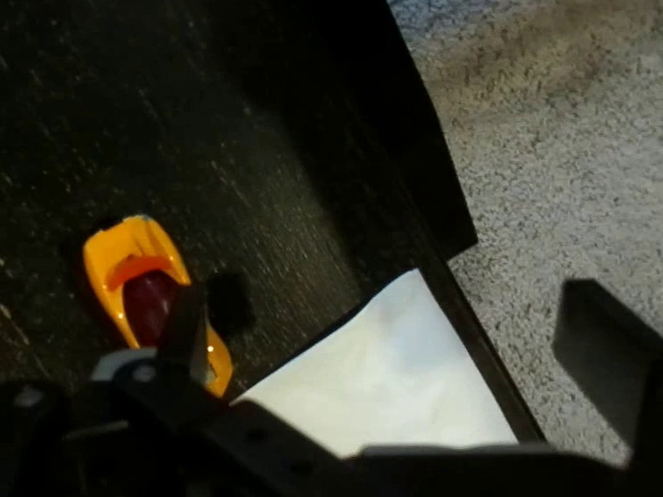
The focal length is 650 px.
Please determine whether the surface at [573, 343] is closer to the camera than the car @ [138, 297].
yes

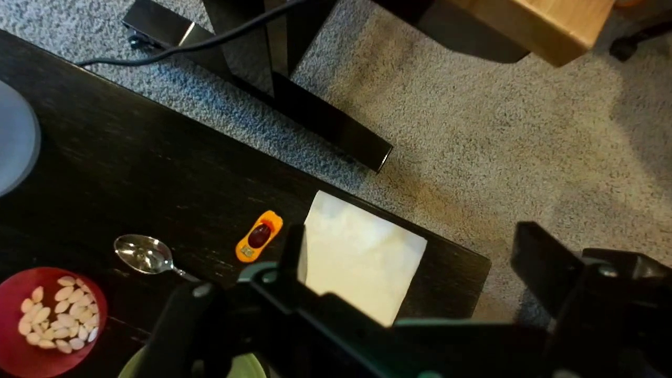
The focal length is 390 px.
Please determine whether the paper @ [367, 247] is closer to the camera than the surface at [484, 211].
yes

